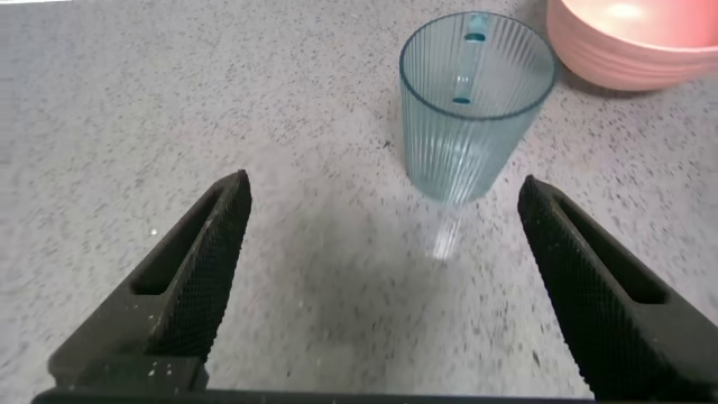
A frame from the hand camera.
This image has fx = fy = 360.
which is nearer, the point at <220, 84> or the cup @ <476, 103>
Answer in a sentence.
Between the point at <220, 84> and the cup @ <476, 103>, the one more in the foreground is the cup @ <476, 103>.
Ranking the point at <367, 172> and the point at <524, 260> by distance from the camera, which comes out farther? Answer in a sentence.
Checking the point at <367, 172> against the point at <524, 260>, the farther from the camera turns out to be the point at <367, 172>.
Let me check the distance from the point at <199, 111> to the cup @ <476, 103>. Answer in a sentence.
distance from the point at <199, 111> to the cup @ <476, 103> is roughly 0.261 meters
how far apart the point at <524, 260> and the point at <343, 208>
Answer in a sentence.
A string stretched from the point at <524, 260> to the point at <343, 208> would measure 0.138 meters.
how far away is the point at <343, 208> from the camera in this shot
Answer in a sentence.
From the lens, the point at <343, 208> is about 0.291 meters away.
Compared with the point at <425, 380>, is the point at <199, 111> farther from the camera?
Yes
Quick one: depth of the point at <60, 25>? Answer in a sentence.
The point at <60, 25> lies at roughly 0.458 meters from the camera.
